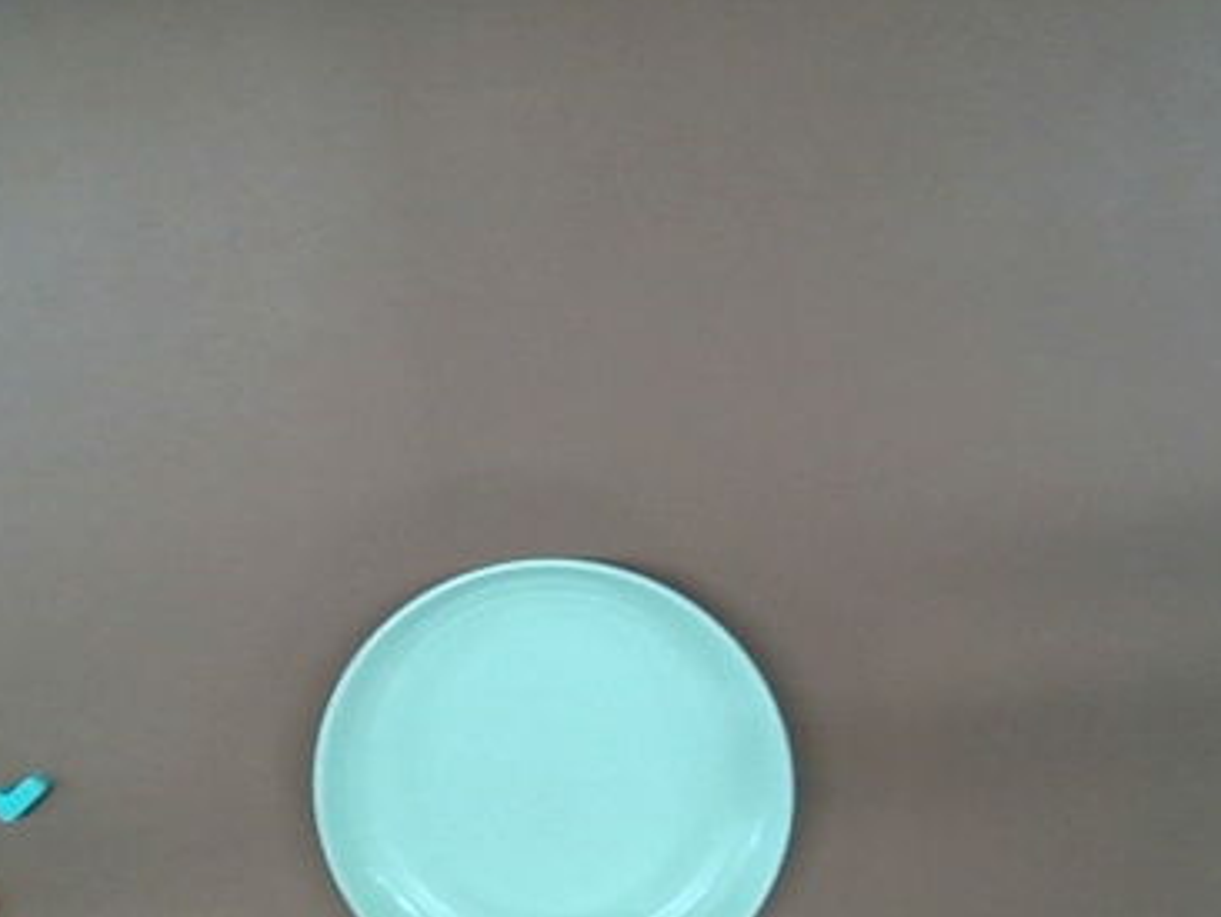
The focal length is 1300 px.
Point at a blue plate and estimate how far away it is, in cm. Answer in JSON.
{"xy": [552, 771], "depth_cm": 55.7}
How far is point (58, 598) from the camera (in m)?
0.557
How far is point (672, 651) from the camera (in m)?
0.544
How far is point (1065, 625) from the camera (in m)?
0.538
